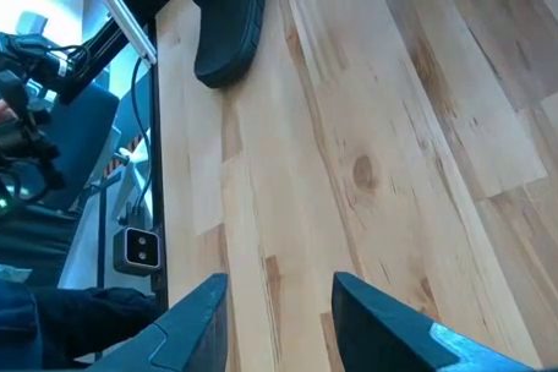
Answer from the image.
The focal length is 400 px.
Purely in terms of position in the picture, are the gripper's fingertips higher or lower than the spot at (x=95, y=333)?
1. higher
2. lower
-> 1
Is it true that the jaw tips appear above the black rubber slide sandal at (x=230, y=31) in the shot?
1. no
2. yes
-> 1
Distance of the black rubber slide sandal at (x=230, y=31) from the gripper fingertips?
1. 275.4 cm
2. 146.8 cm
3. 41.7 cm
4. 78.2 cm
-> 3
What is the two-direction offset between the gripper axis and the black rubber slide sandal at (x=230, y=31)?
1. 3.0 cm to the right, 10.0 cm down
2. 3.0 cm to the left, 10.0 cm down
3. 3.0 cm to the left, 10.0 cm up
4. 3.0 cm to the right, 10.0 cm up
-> 3
